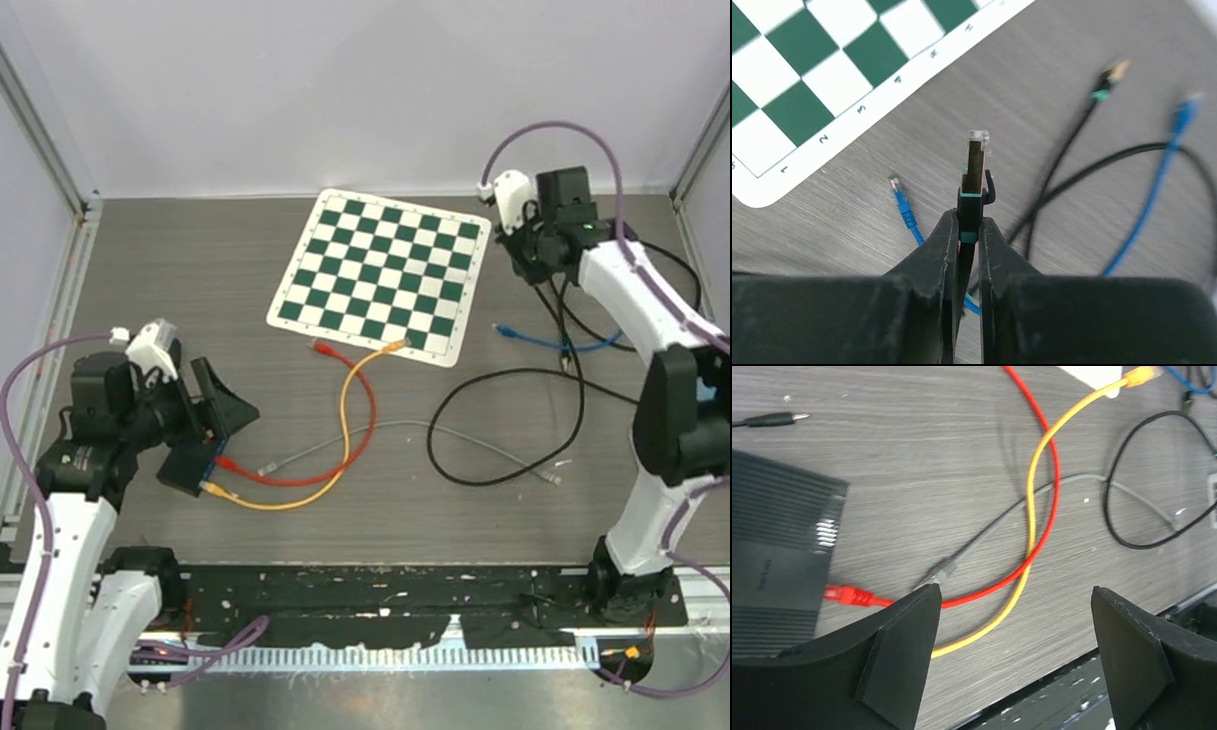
the red plug at (x=847, y=595) horizontal side vs hand ... Left
